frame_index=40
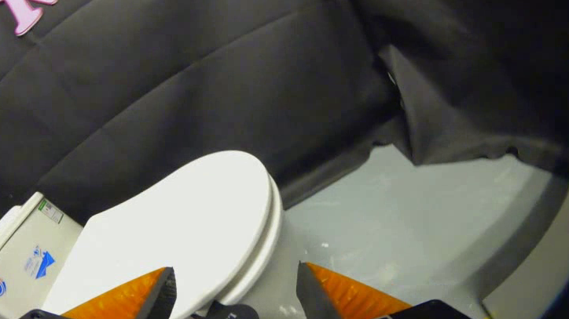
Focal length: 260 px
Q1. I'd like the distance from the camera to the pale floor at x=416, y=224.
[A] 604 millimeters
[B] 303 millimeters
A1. A

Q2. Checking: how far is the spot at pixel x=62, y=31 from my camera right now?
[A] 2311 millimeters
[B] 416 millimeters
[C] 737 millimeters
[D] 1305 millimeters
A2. B

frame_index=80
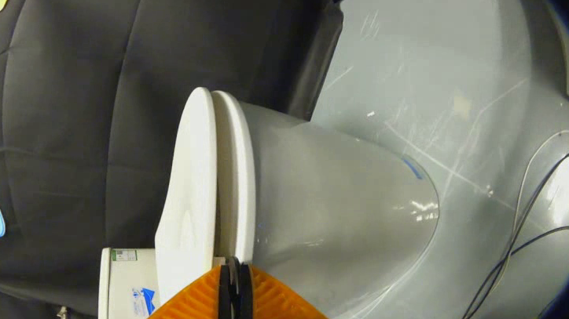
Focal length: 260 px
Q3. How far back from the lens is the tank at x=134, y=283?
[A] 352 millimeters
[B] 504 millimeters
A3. A

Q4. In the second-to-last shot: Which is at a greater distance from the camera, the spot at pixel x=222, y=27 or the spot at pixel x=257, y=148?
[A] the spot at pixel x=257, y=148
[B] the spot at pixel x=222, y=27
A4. A

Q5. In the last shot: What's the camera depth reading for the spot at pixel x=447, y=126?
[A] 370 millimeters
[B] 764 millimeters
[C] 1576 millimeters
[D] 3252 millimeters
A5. A

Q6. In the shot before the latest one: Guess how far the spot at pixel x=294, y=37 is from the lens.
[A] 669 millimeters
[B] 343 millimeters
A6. A

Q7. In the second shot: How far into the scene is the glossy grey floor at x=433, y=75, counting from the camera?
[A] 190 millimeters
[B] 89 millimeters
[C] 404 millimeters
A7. C

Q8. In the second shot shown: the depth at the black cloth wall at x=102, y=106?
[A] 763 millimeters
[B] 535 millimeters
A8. B

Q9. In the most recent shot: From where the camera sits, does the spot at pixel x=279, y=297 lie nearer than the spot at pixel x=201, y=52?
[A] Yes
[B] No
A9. A

